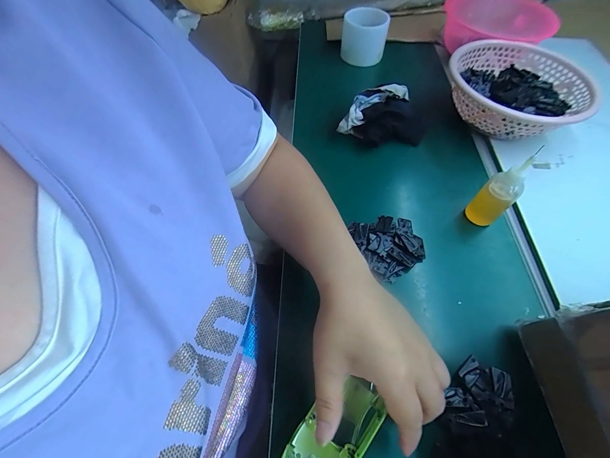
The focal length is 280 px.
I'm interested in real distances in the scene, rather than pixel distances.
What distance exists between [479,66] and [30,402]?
656 mm

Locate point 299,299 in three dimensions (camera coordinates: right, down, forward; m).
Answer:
(-0.007, 0.084, 0.332)

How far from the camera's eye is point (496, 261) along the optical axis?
1.168 ft

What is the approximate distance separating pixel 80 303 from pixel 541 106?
1.922 ft

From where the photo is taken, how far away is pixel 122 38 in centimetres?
16.1

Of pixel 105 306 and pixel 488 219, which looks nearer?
pixel 105 306

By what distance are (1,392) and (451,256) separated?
16.89 inches

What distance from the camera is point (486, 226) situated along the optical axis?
37.0cm

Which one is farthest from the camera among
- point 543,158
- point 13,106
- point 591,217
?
point 591,217

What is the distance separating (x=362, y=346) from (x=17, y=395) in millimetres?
194

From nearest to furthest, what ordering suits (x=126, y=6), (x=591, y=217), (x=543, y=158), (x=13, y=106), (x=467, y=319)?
(x=13, y=106)
(x=126, y=6)
(x=467, y=319)
(x=543, y=158)
(x=591, y=217)

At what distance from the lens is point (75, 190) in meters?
0.142

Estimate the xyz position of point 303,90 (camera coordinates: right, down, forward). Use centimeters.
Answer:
(-0.4, -37.9, 75.8)

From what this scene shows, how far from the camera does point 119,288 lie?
6.34 inches

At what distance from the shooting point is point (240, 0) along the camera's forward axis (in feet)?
2.185

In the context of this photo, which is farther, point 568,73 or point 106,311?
point 568,73

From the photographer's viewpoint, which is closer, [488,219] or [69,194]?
[69,194]

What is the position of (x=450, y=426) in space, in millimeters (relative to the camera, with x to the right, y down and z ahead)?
(134, 182, 257)

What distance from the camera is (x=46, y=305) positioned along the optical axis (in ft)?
0.464

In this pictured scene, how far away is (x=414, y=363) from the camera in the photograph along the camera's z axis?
217mm

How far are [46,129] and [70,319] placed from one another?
0.311 feet

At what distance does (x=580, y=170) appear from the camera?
437mm

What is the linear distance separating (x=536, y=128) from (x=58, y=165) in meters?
0.507
